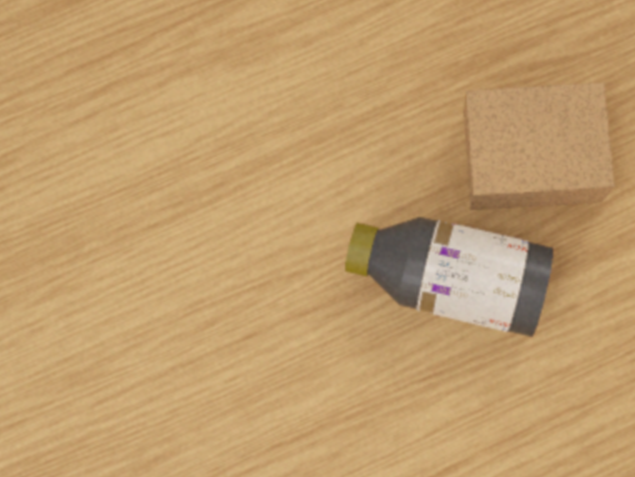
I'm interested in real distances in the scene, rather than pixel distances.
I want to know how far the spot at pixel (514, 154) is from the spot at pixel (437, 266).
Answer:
8.1 cm
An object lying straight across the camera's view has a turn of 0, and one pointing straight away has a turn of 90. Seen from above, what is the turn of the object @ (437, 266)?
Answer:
15 deg
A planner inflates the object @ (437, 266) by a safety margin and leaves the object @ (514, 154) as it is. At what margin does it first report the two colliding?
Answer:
1.6 cm
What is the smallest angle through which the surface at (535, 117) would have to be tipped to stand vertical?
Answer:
90 deg
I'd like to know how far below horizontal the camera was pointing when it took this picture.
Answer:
78 deg
